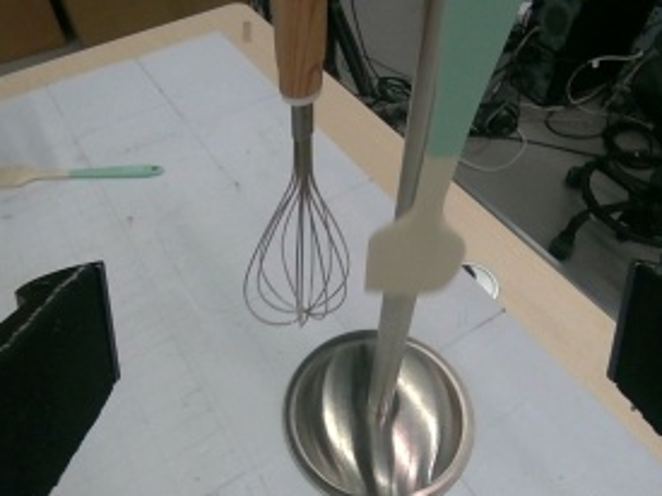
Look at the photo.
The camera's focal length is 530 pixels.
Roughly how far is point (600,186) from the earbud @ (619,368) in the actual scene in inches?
I can't tell, because I don't see any earbud.
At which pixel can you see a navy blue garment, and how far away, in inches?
No navy blue garment in view, so I can't say.
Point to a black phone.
I can't spot any black phone.
What's the z-distance of the stand @ (379,422) from the camera in inches?
Around 15.7 inches
